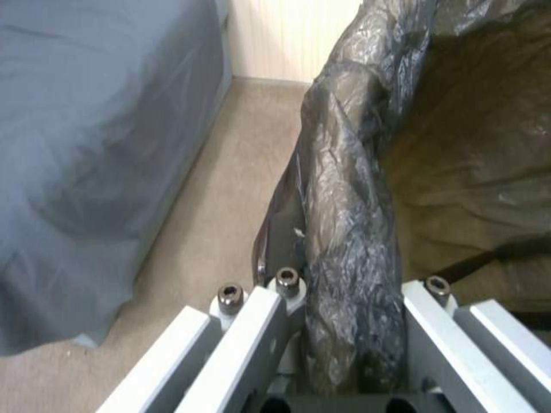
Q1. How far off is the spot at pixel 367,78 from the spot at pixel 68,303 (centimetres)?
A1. Around 44.9 cm

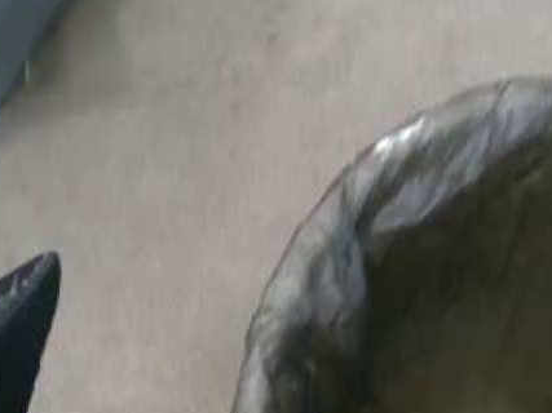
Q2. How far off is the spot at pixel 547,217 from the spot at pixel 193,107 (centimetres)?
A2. Around 43.1 cm

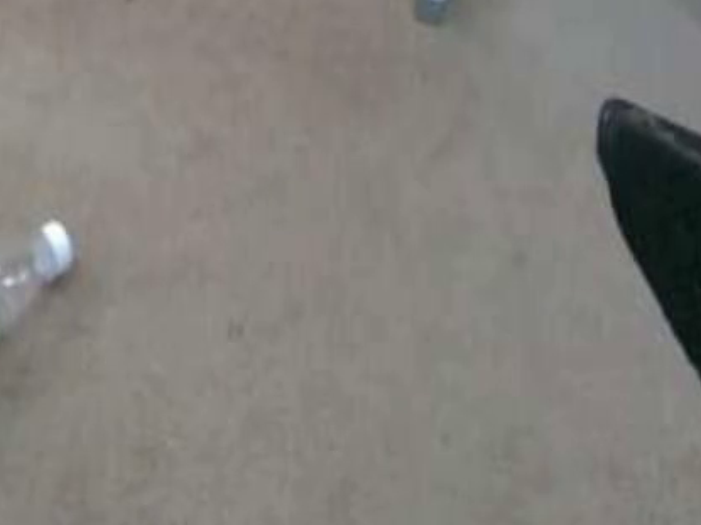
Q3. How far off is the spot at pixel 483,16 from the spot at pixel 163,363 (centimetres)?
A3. Around 63.2 cm

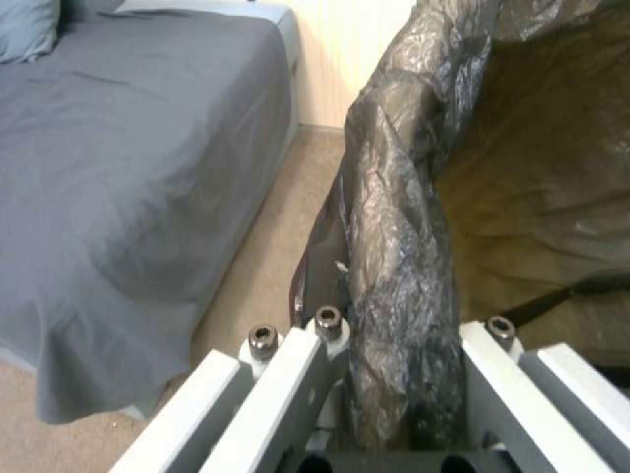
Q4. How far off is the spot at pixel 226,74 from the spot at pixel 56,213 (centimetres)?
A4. Around 33.6 cm

